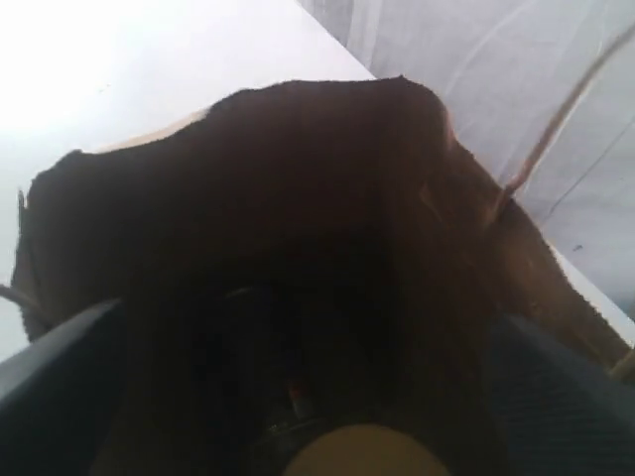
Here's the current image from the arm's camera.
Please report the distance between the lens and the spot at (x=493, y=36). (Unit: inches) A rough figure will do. 22 in
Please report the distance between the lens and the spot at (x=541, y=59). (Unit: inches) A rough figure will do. 20 in
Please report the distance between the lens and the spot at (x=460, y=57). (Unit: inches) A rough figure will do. 24 in
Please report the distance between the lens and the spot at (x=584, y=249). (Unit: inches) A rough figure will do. 22 in
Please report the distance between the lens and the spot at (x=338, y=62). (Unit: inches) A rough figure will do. 24 in
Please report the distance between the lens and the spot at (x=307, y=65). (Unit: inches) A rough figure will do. 24 in
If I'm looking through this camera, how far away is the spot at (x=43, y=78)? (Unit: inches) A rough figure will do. 23 in
